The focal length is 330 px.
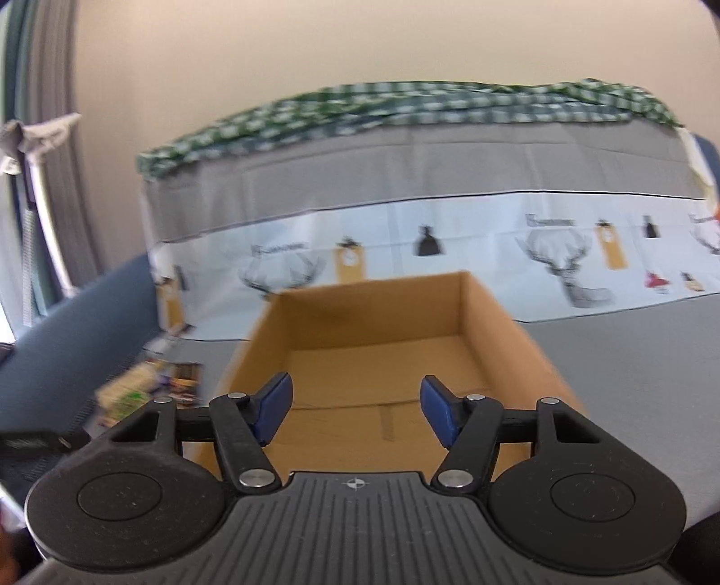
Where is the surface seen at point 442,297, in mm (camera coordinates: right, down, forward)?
(124, -5, 477)

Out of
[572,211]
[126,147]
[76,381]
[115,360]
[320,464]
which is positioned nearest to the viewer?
[320,464]

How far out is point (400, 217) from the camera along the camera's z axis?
2.283 ft

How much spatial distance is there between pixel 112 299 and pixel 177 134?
57.9 centimetres

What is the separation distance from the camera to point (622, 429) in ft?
0.946

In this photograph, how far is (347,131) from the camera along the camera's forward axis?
670 mm

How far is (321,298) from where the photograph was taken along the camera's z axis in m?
0.472

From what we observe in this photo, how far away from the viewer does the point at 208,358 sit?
0.566 meters

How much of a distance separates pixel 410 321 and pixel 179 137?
2.836 feet

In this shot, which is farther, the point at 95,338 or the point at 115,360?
the point at 115,360

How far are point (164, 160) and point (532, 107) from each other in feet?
2.956

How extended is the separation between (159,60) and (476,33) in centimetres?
95.6

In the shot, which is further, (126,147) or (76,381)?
(126,147)

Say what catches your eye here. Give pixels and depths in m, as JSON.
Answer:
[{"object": "snacks", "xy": [135, 391], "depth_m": 0.416}, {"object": "green checked cloth", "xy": [405, 103], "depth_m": 0.654}, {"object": "deer-print cover", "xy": [450, 252], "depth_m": 0.683}, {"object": "box", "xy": [382, 359], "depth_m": 0.471}]

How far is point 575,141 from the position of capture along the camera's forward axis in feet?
2.103

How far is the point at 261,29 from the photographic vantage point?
694mm

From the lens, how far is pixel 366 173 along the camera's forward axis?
0.689 m

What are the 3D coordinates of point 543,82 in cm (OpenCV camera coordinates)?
(53.9, -63.4, 70.6)
